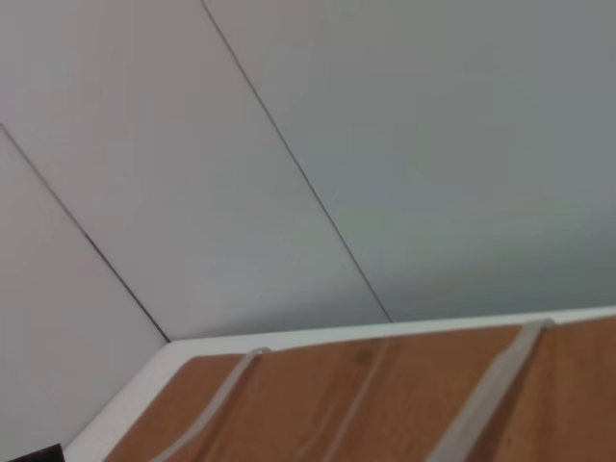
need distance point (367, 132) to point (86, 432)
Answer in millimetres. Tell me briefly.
The distance is about 641 millimeters.
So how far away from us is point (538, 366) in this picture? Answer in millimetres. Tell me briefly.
Close to 287 millimeters.
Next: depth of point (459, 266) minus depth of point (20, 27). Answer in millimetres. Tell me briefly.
About -96 millimeters.
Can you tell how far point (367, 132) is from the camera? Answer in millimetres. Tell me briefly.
I'd estimate 603 millimeters.
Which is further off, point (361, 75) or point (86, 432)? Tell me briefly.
Point (86, 432) is further away.
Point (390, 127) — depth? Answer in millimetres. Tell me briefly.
Maybe 585 millimeters.
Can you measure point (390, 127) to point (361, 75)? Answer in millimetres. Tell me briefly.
Close to 58 millimeters.
